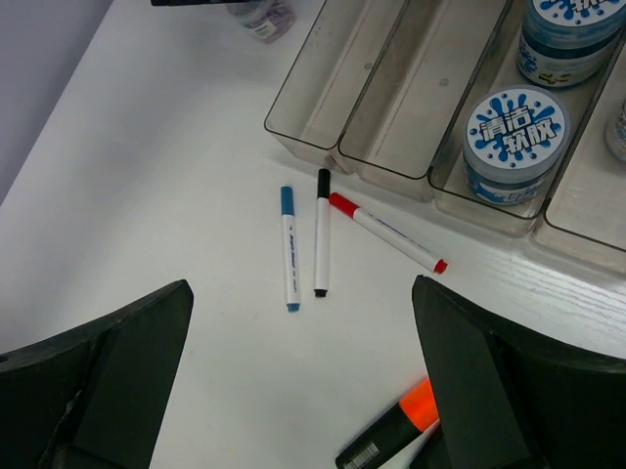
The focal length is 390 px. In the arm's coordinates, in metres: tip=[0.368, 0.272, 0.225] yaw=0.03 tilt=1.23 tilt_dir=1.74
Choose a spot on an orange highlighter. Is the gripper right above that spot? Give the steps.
Orange highlighter: at (412, 414)
Spot straight below the gripper: (398, 328)
Gap right in the image ≈ 0.007 m
Gap up in the image ≈ -0.065 m
Image right, in the arm's axes = (cos(yaw), sin(yaw)) = (cos(0.03), sin(0.03)) = (1.000, 0.030)
Image up, in the arm's axes = (-sin(yaw), cos(yaw)) = (-0.030, 1.000)
Move = gap right · image right + gap up · image up = 0.007 · (1.000, 0.030) + (-0.065) · (-0.030, 1.000) = (0.009, -0.065) m
Goal = tip + move = (0.368, 0.272) + (0.009, -0.065) = (0.377, 0.207) m
Distance to move = √(0.009² + (-0.065)²) = 0.066 m
Lined up (within 0.02 m)? 0.066 ≥ 0.02, so no
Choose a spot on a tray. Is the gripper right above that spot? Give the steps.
Tray: at (583, 224)
Spot straight below the gripper: (398, 328)
Gap right in the image ≈ 0.145 m
Gap up in the image ≈ 0.069 m
Image right, in the arm's axes = (cos(yaw), sin(yaw)) = (cos(0.03), sin(0.03)) = (1.000, 0.030)
Image up, in the arm's axes = (-sin(yaw), cos(yaw)) = (-0.030, 1.000)
Move = gap right · image right + gap up · image up = 0.145 · (1.000, 0.030) + 0.069 · (-0.030, 1.000) = (0.143, 0.073) m
Goal = tip + move = (0.368, 0.272) + (0.143, 0.073) = (0.511, 0.345) m
Distance to move = √(0.143² + 0.073²) = 0.161 m
Lined up (within 0.02 m)? 0.161 ≥ 0.02, so no
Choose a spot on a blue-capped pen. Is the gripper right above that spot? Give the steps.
Blue-capped pen: at (291, 283)
Spot straight below the gripper: (398, 328)
Gap right in the image ≈ -0.095 m
Gap up in the image ≈ 0.045 m
Image right, in the arm's axes = (cos(yaw), sin(yaw)) = (cos(0.03), sin(0.03)) = (1.000, 0.030)
Image up, in the arm's axes = (-sin(yaw), cos(yaw)) = (-0.030, 1.000)
Move = gap right · image right + gap up · image up = -0.095 · (1.000, 0.030) + 0.045 · (-0.030, 1.000) = (-0.096, 0.042) m
Goal = tip + move = (0.368, 0.272) + (-0.096, 0.042) = (0.272, 0.314) m
Distance to move = √((-0.096)² + 0.042²) = 0.105 m
Lined up (within 0.02 m)? 0.105 ≥ 0.02, so no
